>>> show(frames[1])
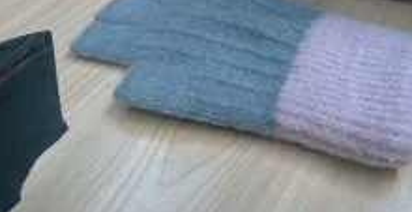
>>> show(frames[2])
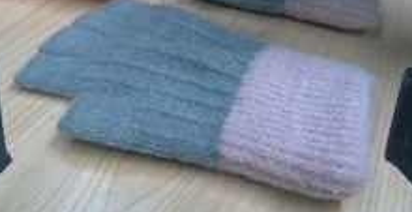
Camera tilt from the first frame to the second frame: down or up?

up

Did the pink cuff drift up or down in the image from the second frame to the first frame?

up

